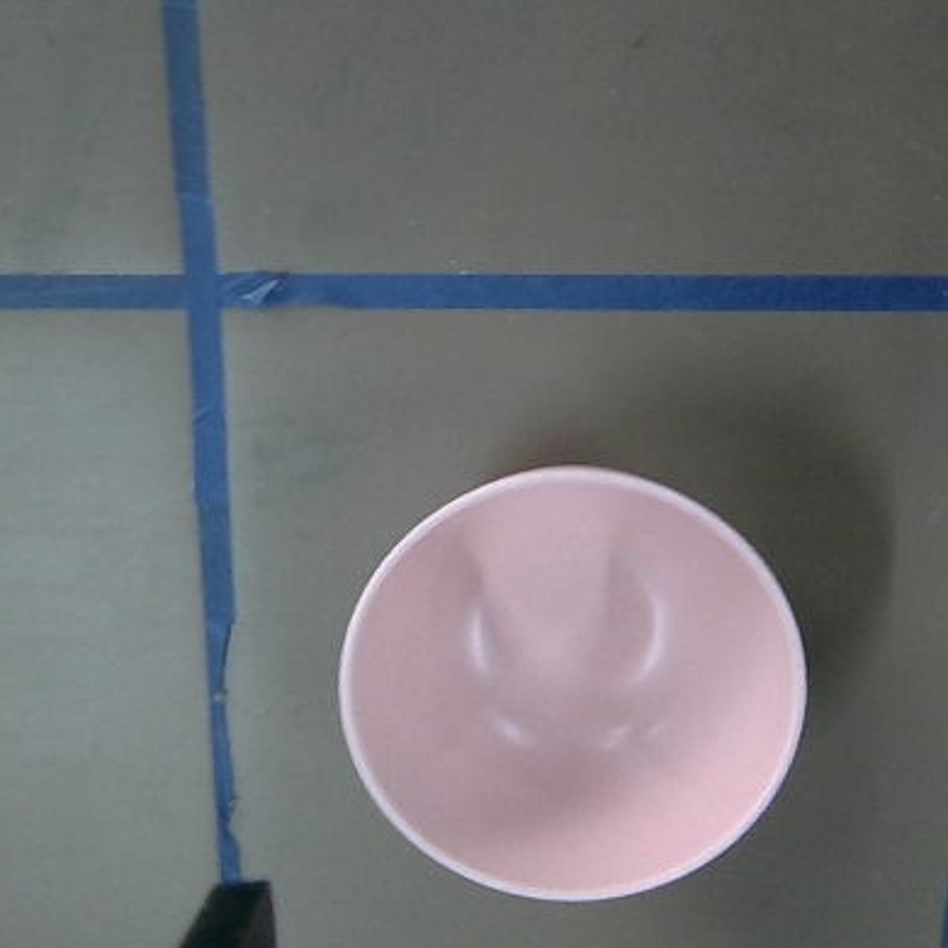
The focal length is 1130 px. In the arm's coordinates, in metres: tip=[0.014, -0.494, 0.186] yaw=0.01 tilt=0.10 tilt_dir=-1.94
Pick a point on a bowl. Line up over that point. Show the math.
Bowl: pixel (574, 659)
Spot straight below the gripper: (594, 574)
Error right in the picture ≈ -0.006 m
Error up in the picture ≈ -0.027 m
Picture right, in the arm's axes = (cos(yaw), sin(yaw)) = (cos(0.01), sin(0.01)) = (1.000, 0.010)
Picture up, in the arm's axes = (-sin(yaw), cos(yaw)) = (-0.010, 1.000)
Move = error right · picture right + error up · picture up = -0.006 · (1.000, 0.010) + (-0.027) · (-0.010, 1.000) = (-0.006, -0.027) m
Target = tip + move = (0.014, -0.494) + (-0.006, -0.027) = (0.008, -0.521) m
Length of the move = √((-0.006)² + (-0.027)²) = 0.028 m
Already lined up (within 0.02 m)? 0.028 ≥ 0.02, so no
